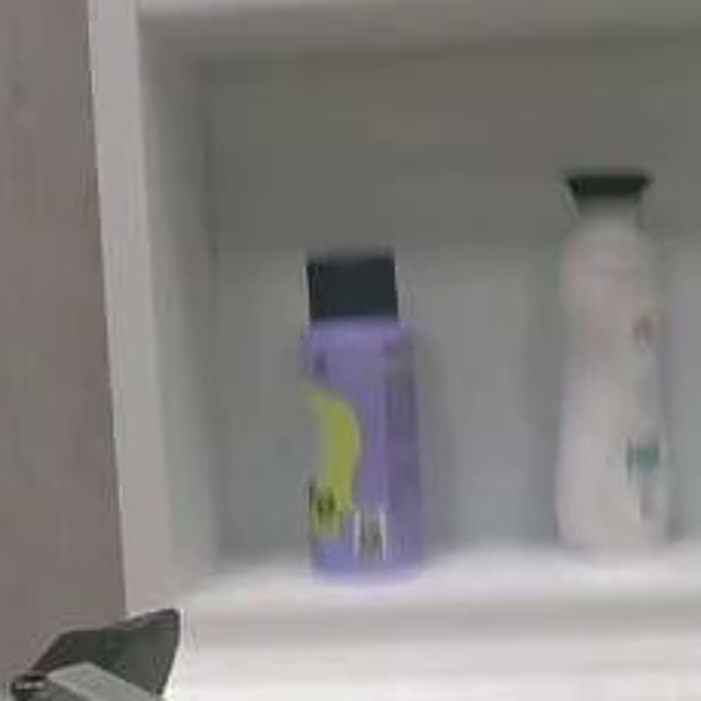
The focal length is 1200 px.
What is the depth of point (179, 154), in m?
0.45
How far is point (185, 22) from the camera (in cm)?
42.5
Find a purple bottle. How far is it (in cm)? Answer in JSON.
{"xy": [359, 420], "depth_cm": 44.1}
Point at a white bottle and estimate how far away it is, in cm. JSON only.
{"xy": [607, 365], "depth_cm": 45.1}
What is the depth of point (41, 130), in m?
0.51
